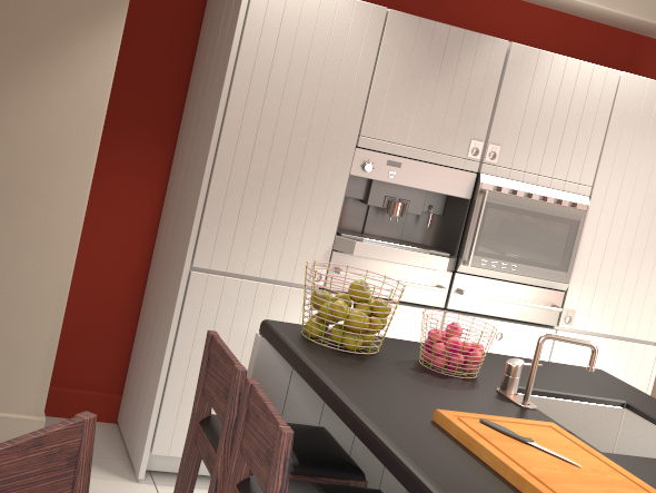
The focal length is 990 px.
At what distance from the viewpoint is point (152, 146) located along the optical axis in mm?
4813

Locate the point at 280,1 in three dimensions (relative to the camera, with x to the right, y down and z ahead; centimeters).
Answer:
(-20, -104, 414)

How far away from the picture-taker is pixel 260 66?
4.16 metres

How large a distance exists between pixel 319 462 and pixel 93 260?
7.56 feet

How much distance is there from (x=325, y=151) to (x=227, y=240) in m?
0.58

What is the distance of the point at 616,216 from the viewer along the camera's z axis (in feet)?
16.1

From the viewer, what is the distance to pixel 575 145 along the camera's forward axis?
187 inches

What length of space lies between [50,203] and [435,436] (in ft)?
7.92

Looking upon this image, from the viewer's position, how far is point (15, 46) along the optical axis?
13.5 feet

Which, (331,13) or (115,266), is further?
(115,266)

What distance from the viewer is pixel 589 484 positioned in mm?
2308

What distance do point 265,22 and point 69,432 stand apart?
8.20 ft

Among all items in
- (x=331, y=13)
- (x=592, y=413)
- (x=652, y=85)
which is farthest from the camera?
(x=652, y=85)

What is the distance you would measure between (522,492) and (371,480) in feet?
4.60

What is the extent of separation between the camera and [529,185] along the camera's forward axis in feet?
15.4

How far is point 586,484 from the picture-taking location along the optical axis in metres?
2.30

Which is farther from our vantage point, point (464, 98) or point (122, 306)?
point (122, 306)

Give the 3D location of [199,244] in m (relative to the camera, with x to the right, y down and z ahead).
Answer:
(-0.55, -0.01, 4.23)

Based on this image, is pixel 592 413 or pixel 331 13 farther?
pixel 331 13

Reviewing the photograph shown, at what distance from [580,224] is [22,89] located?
2676mm

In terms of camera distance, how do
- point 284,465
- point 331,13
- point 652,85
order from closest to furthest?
1. point 284,465
2. point 331,13
3. point 652,85

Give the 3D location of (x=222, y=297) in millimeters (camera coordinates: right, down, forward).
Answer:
(-460, 222, 4318)

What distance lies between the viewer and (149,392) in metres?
4.44
